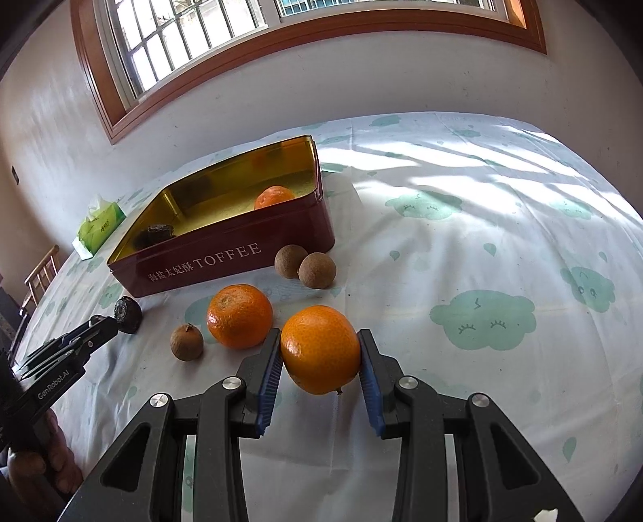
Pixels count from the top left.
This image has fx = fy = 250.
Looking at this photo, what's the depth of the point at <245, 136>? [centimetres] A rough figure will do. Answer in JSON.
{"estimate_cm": 66}

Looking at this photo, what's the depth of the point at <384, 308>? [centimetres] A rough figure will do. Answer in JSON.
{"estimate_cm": 14}

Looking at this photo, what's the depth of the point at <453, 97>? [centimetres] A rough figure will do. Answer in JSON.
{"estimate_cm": 48}

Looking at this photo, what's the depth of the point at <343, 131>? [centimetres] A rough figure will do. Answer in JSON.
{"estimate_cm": 44}

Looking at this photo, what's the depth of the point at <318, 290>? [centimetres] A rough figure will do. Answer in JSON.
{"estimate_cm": 17}

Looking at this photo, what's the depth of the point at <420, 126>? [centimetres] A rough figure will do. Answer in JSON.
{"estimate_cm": 38}

